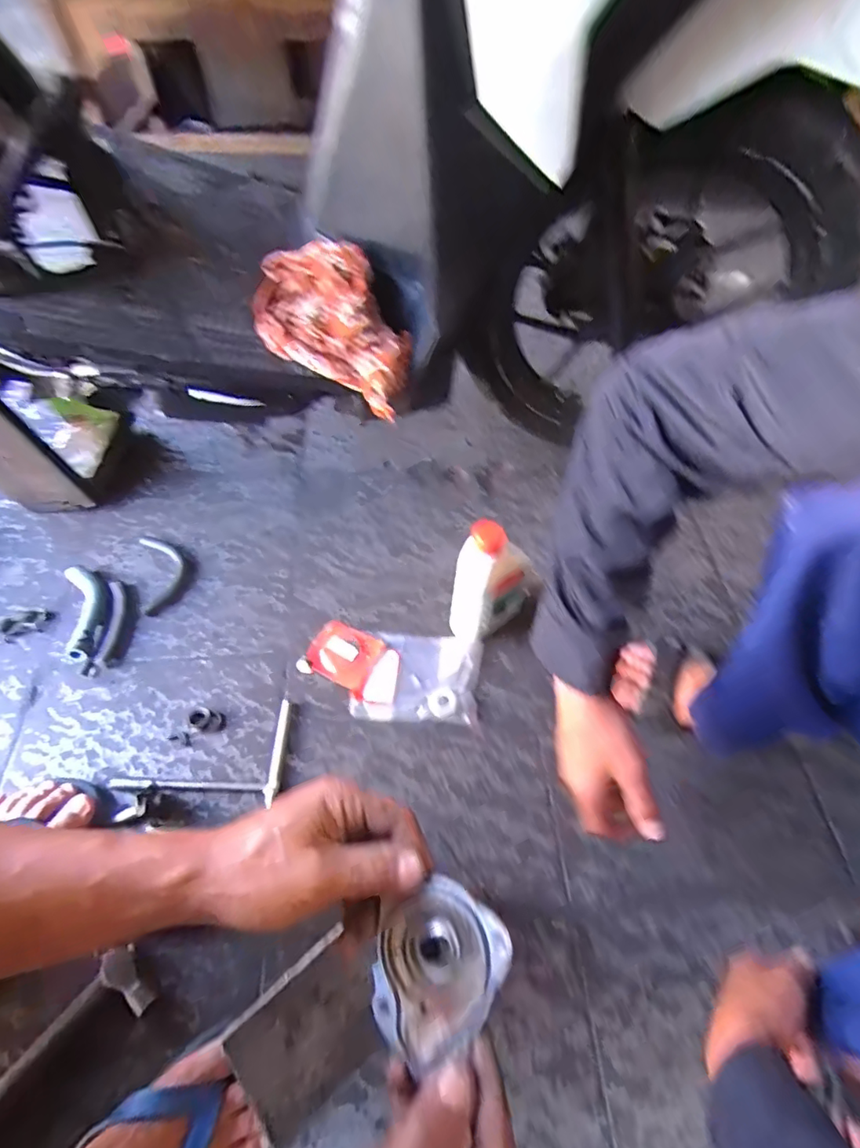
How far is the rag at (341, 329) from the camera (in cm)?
54.8
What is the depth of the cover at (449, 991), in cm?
29.2
